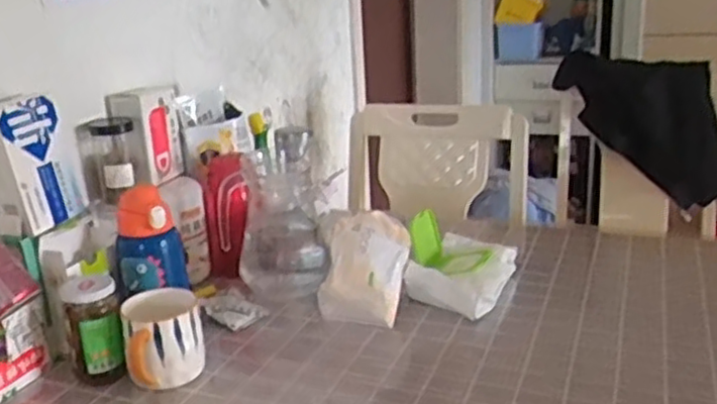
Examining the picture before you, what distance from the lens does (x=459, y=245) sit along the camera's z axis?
1.083 m

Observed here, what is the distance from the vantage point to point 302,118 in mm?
1656

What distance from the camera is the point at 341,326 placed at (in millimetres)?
940

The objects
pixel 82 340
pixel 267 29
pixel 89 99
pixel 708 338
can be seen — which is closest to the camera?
pixel 82 340

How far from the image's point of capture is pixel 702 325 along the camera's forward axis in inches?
35.19

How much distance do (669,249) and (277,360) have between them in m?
0.634

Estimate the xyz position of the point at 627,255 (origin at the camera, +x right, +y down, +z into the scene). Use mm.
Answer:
(426, 84, 1152)

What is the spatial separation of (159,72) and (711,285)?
2.892ft

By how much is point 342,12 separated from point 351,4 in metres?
0.055

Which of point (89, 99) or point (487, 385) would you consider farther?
point (89, 99)

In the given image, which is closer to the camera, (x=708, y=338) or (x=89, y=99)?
(x=708, y=338)

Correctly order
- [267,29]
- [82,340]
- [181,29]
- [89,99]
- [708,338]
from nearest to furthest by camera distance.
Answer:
[82,340], [708,338], [89,99], [181,29], [267,29]

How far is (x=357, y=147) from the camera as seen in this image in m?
1.659

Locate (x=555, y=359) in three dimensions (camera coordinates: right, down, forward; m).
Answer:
(0.230, 0.183, 0.841)

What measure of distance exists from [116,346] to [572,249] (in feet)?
2.491

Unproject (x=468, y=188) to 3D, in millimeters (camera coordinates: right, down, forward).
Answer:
(229, -28, 1511)

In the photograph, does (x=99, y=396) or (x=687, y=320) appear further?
(x=687, y=320)

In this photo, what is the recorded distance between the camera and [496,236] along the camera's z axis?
4.555 feet

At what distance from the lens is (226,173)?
1.061 m

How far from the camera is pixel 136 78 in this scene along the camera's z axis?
1.092 m

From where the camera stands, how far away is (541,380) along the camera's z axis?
0.786 metres

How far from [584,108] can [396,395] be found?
4.506 ft

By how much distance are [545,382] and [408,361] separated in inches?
6.06
